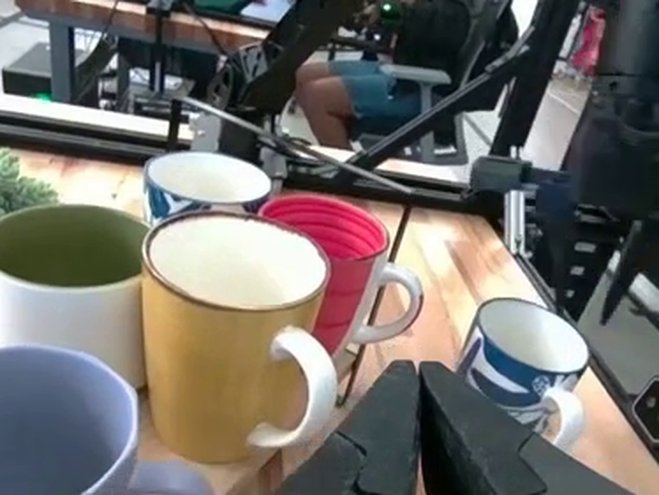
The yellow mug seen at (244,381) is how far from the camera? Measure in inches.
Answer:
It's 11.1 in away.
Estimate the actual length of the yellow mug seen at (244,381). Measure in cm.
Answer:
13.6 cm end to end.
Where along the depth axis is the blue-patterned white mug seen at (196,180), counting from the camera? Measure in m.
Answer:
Around 0.388 m.
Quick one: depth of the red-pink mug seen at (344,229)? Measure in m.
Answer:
It's roughly 0.391 m from the lens.
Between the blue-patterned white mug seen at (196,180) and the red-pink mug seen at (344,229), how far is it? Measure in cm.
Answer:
The distance is about 10.6 cm.
